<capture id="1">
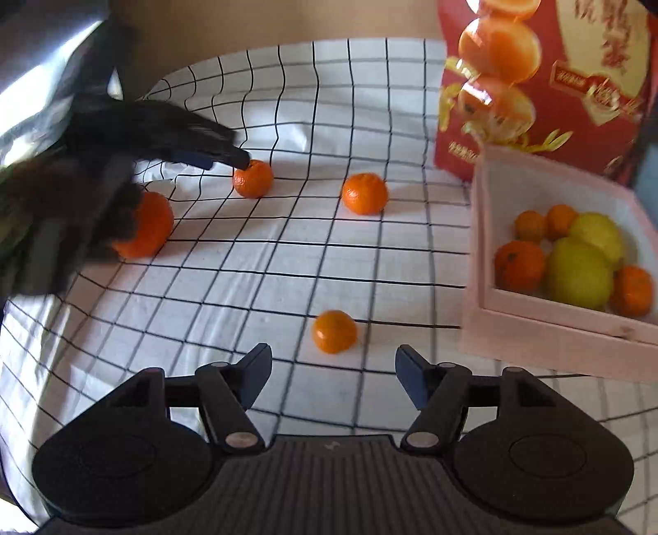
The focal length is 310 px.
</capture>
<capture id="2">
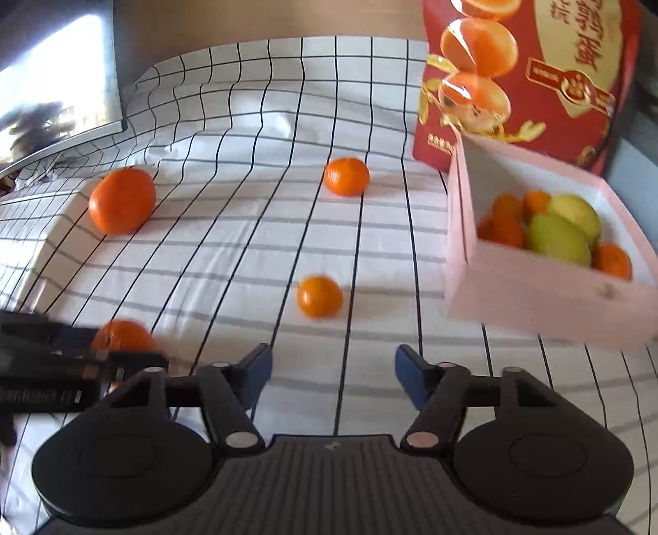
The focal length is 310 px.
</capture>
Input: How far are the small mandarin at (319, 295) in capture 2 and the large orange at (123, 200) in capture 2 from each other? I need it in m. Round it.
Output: ~0.23 meters
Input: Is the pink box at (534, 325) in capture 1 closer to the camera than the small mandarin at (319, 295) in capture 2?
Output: Yes
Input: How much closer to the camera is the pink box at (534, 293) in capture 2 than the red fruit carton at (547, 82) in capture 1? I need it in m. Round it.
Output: 0.03 meters
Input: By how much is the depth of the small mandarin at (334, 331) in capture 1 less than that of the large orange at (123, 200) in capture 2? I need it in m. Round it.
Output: 0.05 meters
